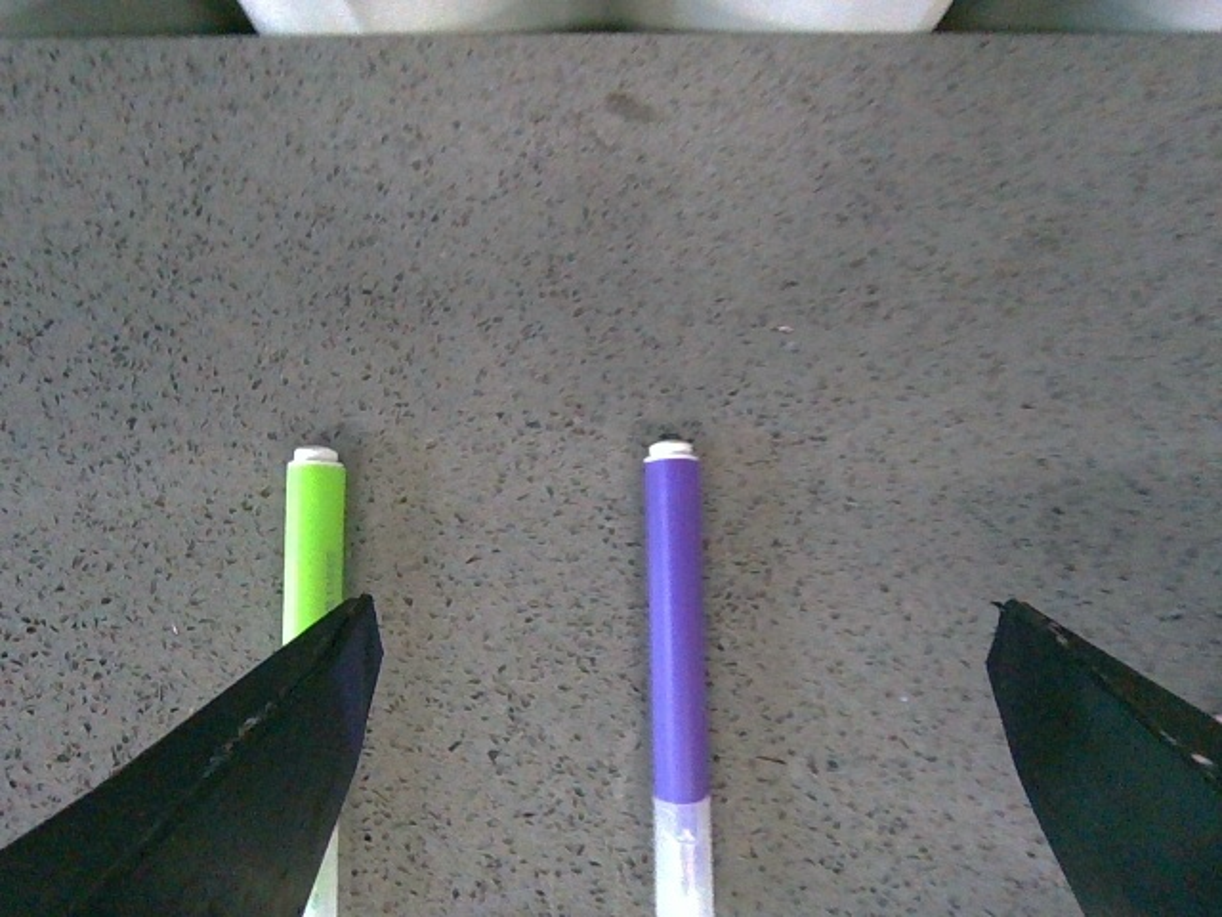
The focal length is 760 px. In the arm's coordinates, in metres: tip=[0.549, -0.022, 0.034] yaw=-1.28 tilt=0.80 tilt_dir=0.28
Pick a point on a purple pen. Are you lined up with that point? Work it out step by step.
Purple pen: pixel (674, 652)
Going straight down, the gripper lands at: (629, 655)
Error right in the picture ≈ 0.012 m
Error up in the picture ≈ 0.001 m
Picture right, in the arm's axes = (cos(yaw), sin(yaw)) = (cos(-1.28), sin(-1.28)) = (0.287, -0.958)
Picture up, in the arm's axes = (-sin(yaw), cos(yaw)) = (0.958, 0.287)
Move = error right × picture right + error up × picture up = 0.012 × (0.287, -0.958) + 0.001 × (0.958, 0.287) = (0.004, -0.011) m
Goal = tip + move = (0.549, -0.022) + (0.004, -0.011) = (0.553, -0.033) m
Distance to move = √(0.004² + (-0.011)²) = 0.012 m
Lined up (within 0.02 m)? 0.012 < 0.02, so yes
